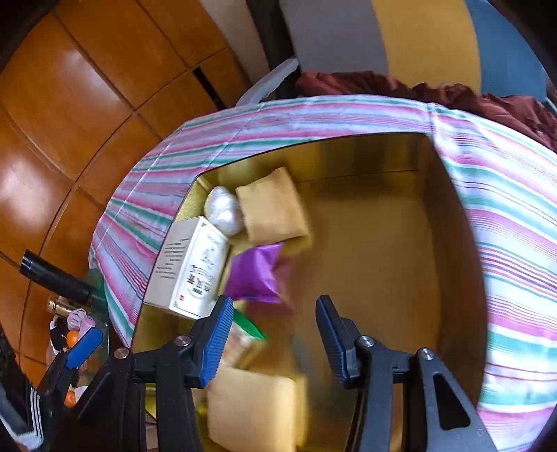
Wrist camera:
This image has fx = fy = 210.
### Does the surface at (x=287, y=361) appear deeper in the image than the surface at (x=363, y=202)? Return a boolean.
False

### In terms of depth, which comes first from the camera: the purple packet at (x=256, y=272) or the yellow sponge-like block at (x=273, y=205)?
purple packet

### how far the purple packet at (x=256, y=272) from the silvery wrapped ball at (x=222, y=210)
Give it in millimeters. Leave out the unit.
90

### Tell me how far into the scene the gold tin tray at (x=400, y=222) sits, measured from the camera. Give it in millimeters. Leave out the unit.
169

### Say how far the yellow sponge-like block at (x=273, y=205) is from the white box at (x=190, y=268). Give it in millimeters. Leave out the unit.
99

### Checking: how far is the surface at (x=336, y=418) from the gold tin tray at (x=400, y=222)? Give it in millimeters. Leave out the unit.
174

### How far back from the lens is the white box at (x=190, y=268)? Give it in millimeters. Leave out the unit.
185

